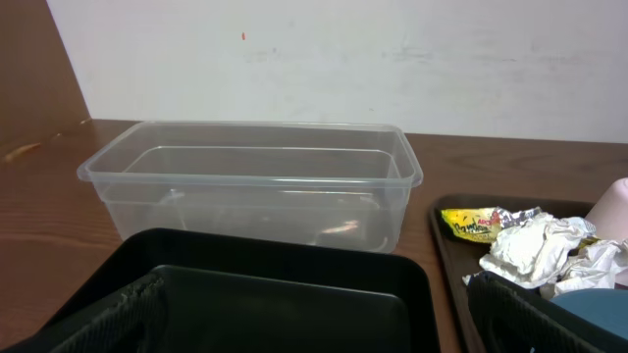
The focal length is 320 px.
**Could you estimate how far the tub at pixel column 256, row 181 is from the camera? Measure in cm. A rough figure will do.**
28 cm

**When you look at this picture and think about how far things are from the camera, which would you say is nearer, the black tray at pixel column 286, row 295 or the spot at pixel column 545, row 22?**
the black tray at pixel column 286, row 295

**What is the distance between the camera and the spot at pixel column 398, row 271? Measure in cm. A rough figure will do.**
27 cm

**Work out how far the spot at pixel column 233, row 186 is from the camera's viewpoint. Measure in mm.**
293 mm

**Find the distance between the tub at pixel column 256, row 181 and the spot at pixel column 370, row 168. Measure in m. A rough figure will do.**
0.17 m

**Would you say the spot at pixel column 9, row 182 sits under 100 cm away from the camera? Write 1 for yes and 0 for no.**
1

